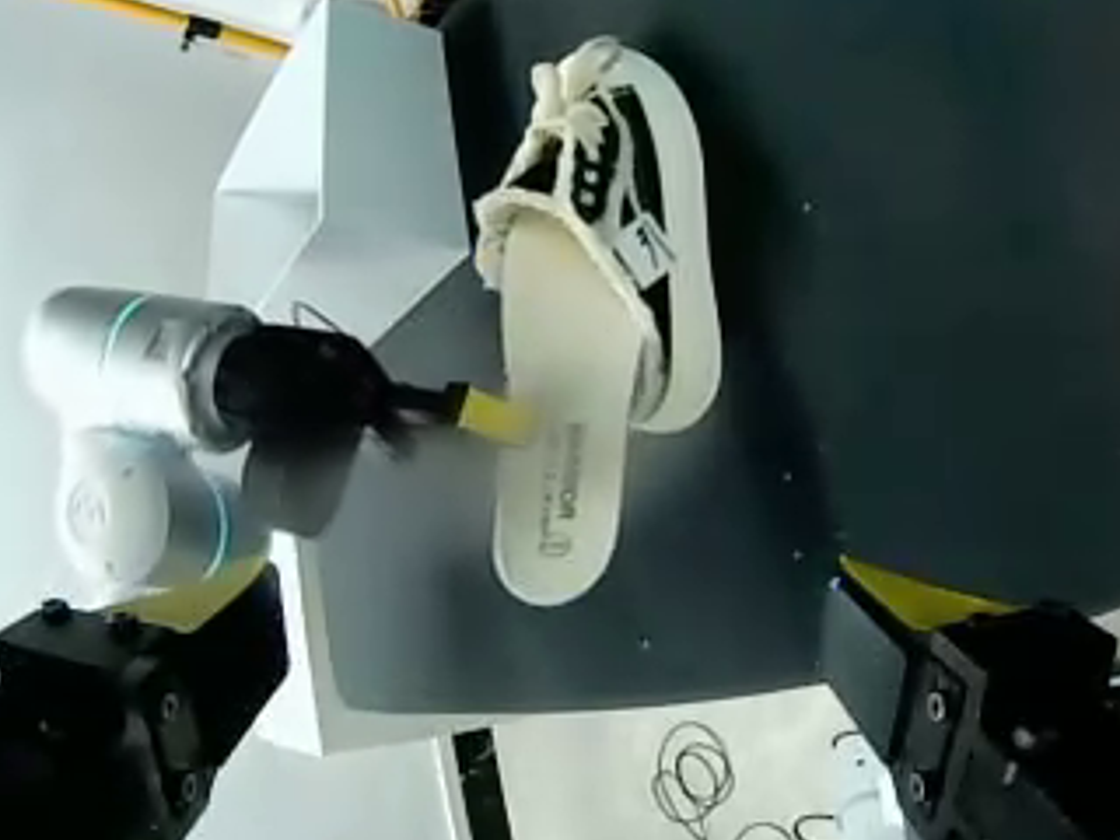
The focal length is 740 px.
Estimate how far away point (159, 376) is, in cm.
40.0
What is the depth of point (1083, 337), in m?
0.26
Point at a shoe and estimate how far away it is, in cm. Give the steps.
Position in the image: (621, 204)
Opposite edges: (502, 322), (719, 322)
Size in the image = 719 − 502 = 217 px
Real size ≈ 12.2 cm
Distance from the camera = focal length × real size ÷ size in the image = 740 × 12.2 ÷ 217 = 41.6 cm
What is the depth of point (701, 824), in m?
1.17
